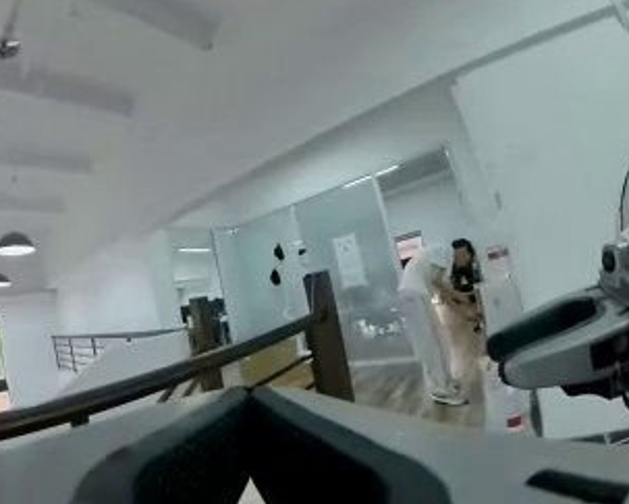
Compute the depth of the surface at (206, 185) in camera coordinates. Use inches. 106.6 in
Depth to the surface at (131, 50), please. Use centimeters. 243.4 cm
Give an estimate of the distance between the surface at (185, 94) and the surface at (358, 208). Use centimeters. 257.0 cm
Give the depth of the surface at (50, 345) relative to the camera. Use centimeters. 526.8 cm
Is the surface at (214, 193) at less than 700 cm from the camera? yep
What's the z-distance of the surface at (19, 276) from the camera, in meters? 5.173 m
